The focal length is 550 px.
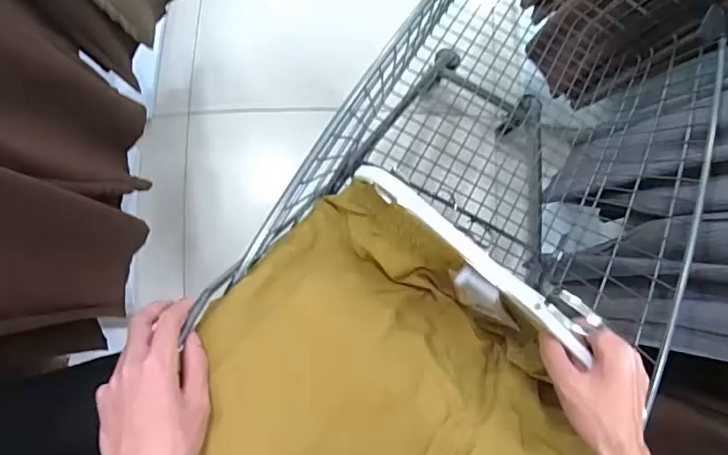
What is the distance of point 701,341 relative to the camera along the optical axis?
0.578 m

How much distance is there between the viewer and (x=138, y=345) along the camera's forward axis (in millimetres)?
375

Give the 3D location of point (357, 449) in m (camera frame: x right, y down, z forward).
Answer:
(-0.006, 0.166, 0.389)

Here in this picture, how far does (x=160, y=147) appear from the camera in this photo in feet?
4.220

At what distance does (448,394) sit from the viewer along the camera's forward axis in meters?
0.444

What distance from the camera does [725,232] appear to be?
58.5 cm

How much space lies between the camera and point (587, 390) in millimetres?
403

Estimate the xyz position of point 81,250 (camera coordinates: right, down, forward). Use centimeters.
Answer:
(-32.7, 1.1, 58.1)

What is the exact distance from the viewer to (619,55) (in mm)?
895

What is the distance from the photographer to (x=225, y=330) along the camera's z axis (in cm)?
43.4

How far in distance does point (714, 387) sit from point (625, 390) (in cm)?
39.4

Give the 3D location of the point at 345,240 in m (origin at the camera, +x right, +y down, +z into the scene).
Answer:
(-0.019, 0.013, 0.590)

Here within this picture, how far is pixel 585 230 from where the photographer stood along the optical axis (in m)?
0.863
